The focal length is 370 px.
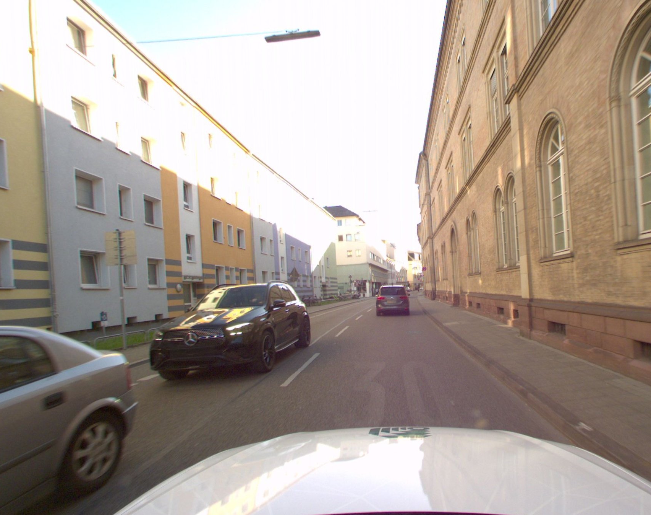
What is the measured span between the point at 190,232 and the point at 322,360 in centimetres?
1590

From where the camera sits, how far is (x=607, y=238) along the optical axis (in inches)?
193

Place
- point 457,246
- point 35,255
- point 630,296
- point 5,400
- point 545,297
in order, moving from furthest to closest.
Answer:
point 457,246
point 35,255
point 545,297
point 630,296
point 5,400

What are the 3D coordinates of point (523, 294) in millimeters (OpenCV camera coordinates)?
(4906, 885, 8380)

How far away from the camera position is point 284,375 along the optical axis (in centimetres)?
668

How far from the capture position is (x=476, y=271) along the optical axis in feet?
52.1

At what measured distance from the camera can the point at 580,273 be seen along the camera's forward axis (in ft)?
18.6

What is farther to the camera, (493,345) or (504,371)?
(493,345)

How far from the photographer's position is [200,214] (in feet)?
74.6

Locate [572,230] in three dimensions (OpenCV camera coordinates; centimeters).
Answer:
(440, -49, 596)

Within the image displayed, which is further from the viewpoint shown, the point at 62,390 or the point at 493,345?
the point at 493,345

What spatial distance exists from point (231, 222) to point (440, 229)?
15031mm

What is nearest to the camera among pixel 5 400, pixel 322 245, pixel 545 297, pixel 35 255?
pixel 5 400

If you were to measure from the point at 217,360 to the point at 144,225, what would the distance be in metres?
13.0

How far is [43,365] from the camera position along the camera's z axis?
3.30 meters

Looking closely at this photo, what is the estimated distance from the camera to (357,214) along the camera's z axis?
2786 inches

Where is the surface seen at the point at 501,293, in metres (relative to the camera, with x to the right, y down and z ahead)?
(6.01, 1.18, 11.72)

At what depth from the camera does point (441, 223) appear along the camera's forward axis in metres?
26.5

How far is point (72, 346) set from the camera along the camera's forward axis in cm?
334

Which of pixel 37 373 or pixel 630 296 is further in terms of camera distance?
pixel 630 296

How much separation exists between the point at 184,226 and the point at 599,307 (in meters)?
19.8

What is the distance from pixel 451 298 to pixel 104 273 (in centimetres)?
1846

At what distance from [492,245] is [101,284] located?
14.7 metres
